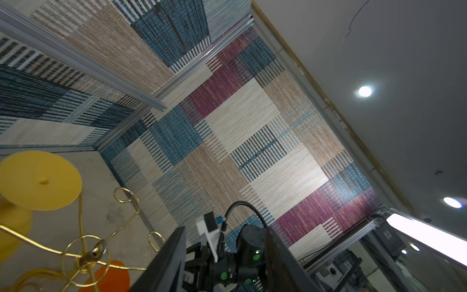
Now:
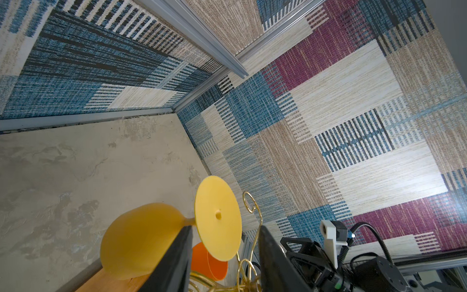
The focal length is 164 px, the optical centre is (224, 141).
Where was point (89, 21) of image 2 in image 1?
out of view
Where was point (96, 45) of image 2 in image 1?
out of view
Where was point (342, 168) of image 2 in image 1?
[256, 177]
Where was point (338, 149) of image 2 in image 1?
[250, 161]
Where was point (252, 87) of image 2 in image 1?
[173, 119]
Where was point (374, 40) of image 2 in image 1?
[253, 78]
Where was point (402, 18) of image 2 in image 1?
[266, 64]
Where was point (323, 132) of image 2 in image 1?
[236, 149]
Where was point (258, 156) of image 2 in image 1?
[186, 181]
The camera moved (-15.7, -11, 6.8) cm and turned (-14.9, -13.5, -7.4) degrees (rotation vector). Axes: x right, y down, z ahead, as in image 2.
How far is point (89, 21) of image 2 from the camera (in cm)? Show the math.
Match in image 1: out of view, so can't triangulate
Estimated depth ~ 26.1 cm
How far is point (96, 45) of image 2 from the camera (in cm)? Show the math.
Match in image 1: out of view, so can't triangulate
Estimated depth ~ 30.6 cm
